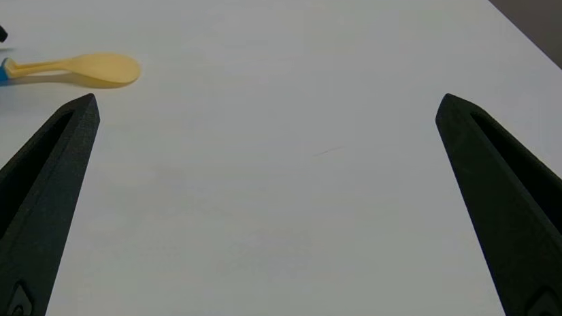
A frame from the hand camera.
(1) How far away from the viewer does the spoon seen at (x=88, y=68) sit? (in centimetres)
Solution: It's 37.1cm away.
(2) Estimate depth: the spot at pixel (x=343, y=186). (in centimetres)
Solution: It's roughly 31.3cm from the lens.
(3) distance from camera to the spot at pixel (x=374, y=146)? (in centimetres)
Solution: About 34.1cm.
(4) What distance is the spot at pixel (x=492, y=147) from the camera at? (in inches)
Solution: It's about 4.3in away.
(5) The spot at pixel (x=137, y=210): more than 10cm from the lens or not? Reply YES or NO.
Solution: YES
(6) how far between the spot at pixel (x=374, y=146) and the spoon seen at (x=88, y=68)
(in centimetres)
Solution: It's about 25.3cm.
